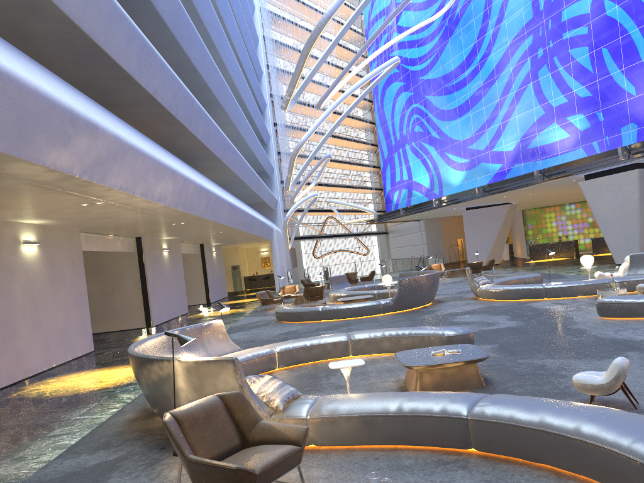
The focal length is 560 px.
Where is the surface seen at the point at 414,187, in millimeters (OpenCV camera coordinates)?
(6848, -5459, 41428)

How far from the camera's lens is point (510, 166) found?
3041 cm

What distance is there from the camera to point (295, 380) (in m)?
8.67

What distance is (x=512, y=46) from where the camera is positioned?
29072 millimetres

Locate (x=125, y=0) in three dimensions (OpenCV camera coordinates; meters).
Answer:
(-5.18, -6.86, 14.69)

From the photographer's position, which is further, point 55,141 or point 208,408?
point 55,141

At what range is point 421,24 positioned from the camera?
2946cm

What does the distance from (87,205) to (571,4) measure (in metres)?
23.4

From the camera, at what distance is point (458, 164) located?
116 feet

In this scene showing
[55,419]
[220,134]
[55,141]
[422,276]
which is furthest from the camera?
[220,134]

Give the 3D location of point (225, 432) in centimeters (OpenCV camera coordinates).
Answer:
(-82, 146, 473)

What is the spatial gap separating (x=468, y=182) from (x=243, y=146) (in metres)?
14.1

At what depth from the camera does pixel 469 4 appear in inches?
1270

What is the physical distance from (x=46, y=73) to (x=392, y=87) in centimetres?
3816

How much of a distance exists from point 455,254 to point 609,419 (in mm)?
47894

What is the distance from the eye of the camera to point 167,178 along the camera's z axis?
12247 millimetres

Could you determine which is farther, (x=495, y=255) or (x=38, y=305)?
(x=495, y=255)

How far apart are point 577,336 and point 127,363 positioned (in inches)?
368

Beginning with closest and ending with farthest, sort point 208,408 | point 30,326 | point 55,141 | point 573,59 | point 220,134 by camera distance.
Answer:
1. point 208,408
2. point 55,141
3. point 30,326
4. point 220,134
5. point 573,59

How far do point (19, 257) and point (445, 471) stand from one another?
11076mm

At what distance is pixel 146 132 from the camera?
18768 millimetres

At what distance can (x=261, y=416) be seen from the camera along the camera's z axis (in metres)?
5.46

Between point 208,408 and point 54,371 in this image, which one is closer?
point 208,408
